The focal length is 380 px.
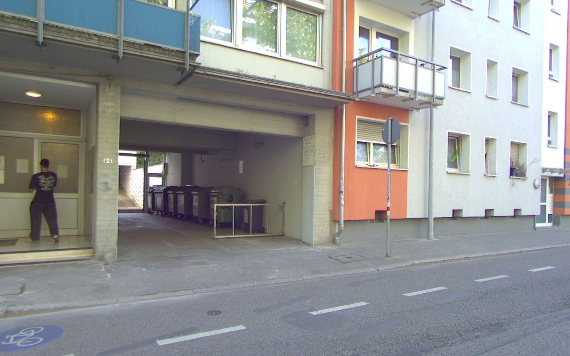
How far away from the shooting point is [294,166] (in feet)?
36.5

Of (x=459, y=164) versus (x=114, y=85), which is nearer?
(x=114, y=85)

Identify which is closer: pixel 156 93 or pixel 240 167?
pixel 156 93

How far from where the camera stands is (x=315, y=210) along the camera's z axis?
1013 centimetres

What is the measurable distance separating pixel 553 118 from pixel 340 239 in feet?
41.7

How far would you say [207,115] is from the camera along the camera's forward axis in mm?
9105

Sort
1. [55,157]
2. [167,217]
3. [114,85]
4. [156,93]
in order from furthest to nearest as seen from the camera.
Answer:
[167,217], [55,157], [156,93], [114,85]

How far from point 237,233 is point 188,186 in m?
6.00

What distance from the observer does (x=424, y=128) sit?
12261 mm

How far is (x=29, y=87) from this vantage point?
7691mm

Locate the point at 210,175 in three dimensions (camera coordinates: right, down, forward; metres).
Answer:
(-3.30, -0.12, 16.70)

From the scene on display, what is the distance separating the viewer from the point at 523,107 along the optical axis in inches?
612

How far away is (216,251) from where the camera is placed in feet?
27.5

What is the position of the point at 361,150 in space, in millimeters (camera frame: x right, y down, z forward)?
(2254, -779, 11363)

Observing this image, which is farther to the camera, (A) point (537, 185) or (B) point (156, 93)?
(A) point (537, 185)

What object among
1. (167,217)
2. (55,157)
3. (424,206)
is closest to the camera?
(55,157)

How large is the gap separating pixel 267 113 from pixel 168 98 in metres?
2.62

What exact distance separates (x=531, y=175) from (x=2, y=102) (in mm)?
18113

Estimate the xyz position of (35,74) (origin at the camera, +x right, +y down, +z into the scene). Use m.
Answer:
(-4.68, -1.87, 7.01)

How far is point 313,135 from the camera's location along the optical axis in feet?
33.3

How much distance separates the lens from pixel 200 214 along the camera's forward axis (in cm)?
1438

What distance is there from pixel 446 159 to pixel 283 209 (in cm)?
652

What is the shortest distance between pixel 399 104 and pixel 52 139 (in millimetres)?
9490
